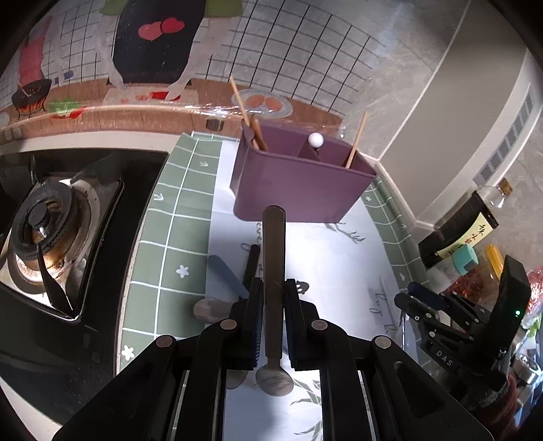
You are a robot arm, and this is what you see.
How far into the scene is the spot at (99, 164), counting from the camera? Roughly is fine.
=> about 18 cm
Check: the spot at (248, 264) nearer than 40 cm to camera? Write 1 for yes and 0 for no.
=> 1
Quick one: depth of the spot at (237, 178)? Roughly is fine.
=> about 27 cm
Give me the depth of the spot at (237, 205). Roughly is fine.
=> about 26 cm
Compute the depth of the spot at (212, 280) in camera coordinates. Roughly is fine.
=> about 21 cm
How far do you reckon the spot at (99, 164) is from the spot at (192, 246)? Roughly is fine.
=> about 17 cm
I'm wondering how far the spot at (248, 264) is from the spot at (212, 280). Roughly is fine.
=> about 5 cm
